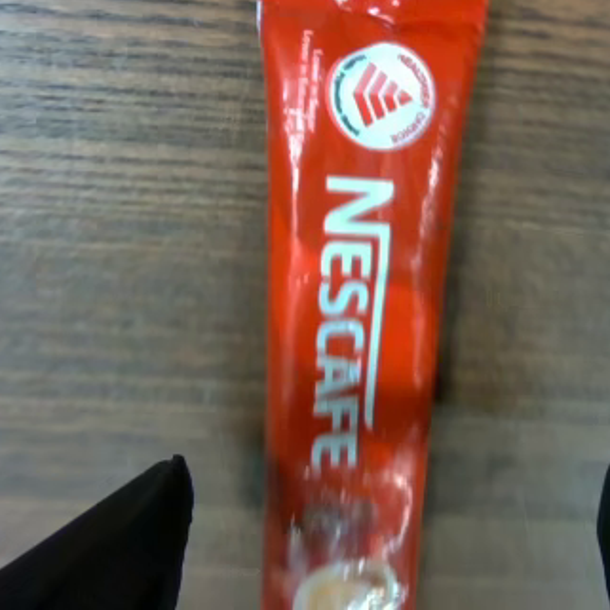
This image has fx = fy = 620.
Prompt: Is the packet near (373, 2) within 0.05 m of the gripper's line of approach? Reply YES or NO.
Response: NO

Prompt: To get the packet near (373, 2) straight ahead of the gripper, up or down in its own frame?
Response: up

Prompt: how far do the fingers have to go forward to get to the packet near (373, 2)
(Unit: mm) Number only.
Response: 22

